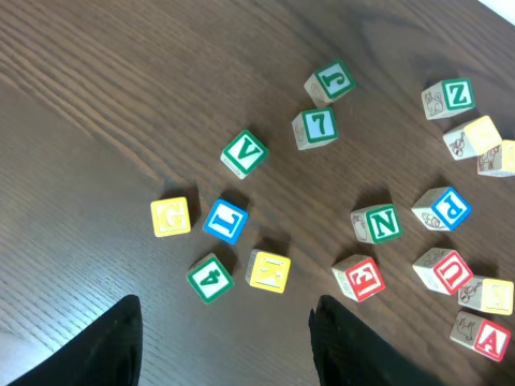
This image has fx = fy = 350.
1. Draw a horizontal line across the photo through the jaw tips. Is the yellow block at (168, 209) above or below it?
above
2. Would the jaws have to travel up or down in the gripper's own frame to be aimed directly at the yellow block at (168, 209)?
down
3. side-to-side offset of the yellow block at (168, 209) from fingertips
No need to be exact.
left: 5 cm
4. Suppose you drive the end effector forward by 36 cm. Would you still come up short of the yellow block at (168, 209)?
no
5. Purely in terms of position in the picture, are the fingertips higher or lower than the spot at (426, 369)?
higher
